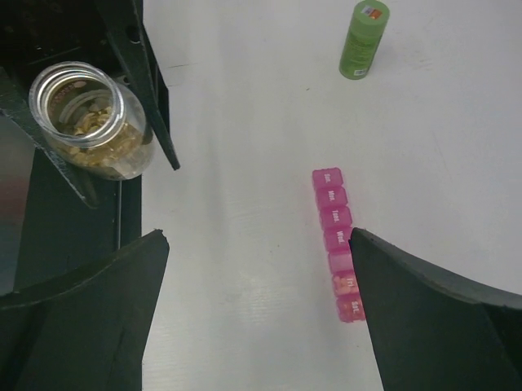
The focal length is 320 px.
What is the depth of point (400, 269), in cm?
9.7
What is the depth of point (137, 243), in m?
0.121
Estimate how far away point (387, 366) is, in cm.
10.8
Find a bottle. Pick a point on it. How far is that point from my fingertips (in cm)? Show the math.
Where the fingertips would meet: pixel (259, 237), depth ≈ 14.9 cm
Bottle: pixel (370, 16), depth ≈ 42.5 cm
Ahead = object depth - fingertip depth = 42.5 - 14.9 = 27.6 cm
Right of the fingertips ≈ 14.8 cm
Down from the fingertips ≈ -26.5 cm
Distance = √(ahead² + right² + down²) = √(27.6² + 14.8² + (-26.5)²) = 41.0 cm
